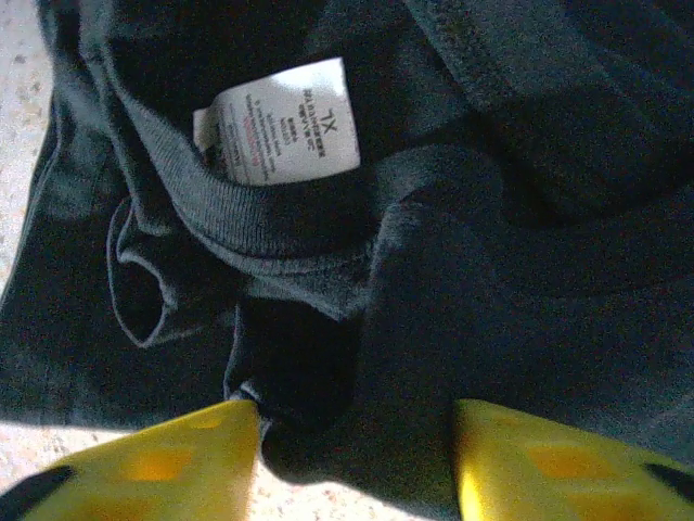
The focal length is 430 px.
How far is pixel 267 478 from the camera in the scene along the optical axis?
0.527 feet

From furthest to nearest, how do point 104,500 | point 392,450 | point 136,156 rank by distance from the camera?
1. point 136,156
2. point 392,450
3. point 104,500

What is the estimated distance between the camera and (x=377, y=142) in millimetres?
106

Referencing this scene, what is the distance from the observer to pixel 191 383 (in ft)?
0.479

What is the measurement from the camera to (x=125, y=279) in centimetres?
13.2

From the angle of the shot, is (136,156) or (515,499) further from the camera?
(136,156)

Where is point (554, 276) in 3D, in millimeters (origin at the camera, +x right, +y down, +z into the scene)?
(57, 3, 118)

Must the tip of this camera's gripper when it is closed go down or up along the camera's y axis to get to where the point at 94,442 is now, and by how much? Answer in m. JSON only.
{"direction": "down", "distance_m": 0.029}

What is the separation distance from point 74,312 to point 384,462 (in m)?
0.110

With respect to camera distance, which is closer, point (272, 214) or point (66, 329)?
point (272, 214)

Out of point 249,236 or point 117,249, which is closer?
point 249,236

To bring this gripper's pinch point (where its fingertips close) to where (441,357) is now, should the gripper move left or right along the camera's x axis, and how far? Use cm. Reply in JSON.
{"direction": "right", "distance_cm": 1.8}

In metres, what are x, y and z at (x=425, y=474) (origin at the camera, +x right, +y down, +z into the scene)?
(0.016, 0.043, 0.087)

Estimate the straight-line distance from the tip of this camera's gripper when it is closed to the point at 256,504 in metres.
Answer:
0.096

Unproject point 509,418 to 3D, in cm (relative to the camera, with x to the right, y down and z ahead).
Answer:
(3.0, 2.9, 7.9)

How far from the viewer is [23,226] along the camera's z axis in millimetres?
134

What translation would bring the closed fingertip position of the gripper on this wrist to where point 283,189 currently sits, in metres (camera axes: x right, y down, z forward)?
(-0.017, -0.052, 0.008)

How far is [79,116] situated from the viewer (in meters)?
0.127

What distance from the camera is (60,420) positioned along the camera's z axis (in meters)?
0.136

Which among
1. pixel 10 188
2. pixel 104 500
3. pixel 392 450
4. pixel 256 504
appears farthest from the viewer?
pixel 256 504

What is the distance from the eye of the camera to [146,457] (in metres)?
0.071

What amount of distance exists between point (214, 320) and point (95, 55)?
83 millimetres

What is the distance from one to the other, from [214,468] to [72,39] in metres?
0.124

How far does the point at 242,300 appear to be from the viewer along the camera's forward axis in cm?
13.6

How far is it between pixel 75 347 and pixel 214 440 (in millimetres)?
90

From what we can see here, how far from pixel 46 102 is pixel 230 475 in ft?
0.444

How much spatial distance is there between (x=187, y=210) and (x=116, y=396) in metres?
0.074
